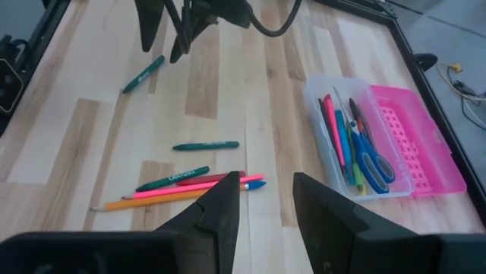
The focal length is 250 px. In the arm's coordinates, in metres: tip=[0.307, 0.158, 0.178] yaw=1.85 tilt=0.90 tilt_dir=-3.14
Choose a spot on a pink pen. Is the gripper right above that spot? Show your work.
Pink pen: pixel (178, 189)
Spot straight below the gripper: (195, 236)
Offset right in the image ≈ -0.026 m
Offset up in the image ≈ 0.049 m
Image right, in the arm's axes = (cos(yaw), sin(yaw)) = (cos(1.85), sin(1.85)) = (-0.276, 0.961)
Image up, in the arm's axes = (-sin(yaw), cos(yaw)) = (-0.961, -0.276)
Move = offset right × image right + offset up × image up = -0.026 × (-0.276, 0.961) + 0.049 × (-0.961, -0.276) = (-0.040, -0.039) m
New position = tip + move = (0.307, 0.158) + (-0.040, -0.039) = (0.267, 0.119) m
Distance to move = √((-0.040)² + (-0.039)²) = 0.056 m
Lined up (within 0.02 m)? 0.056 ≥ 0.02, so no
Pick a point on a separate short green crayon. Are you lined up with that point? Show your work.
Separate short green crayon: pixel (156, 64)
Spot straight below the gripper: (195, 236)
Offset right in the image ≈ -0.080 m
Offset up in the image ≈ 0.234 m
Image right, in the arm's axes = (cos(yaw), sin(yaw)) = (cos(1.85), sin(1.85)) = (-0.276, 0.961)
Image up, in the arm's axes = (-sin(yaw), cos(yaw)) = (-0.961, -0.276)
Move = offset right × image right + offset up × image up = -0.080 × (-0.276, 0.961) + 0.234 × (-0.961, -0.276) = (-0.203, -0.141) m
New position = tip + move = (0.307, 0.158) + (-0.203, -0.141) = (0.104, 0.017) m
Distance to move = √((-0.203)² + (-0.141)²) = 0.247 m
Lined up (within 0.02 m)? 0.247 ≥ 0.02, so no
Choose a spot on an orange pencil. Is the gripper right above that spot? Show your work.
Orange pencil: pixel (125, 204)
Spot straight below the gripper: (195, 236)
Offset right in the image ≈ -0.078 m
Offset up in the image ≈ 0.029 m
Image right, in the arm's axes = (cos(yaw), sin(yaw)) = (cos(1.85), sin(1.85)) = (-0.276, 0.961)
Image up, in the arm's axes = (-sin(yaw), cos(yaw)) = (-0.961, -0.276)
Move = offset right × image right + offset up × image up = -0.078 × (-0.276, 0.961) + 0.029 × (-0.961, -0.276) = (-0.006, -0.083) m
New position = tip + move = (0.307, 0.158) + (-0.006, -0.083) = (0.301, 0.075) m
Distance to move = √((-0.006)² + (-0.083)²) = 0.083 m
Lined up (within 0.02 m)? 0.083 ≥ 0.02, so no
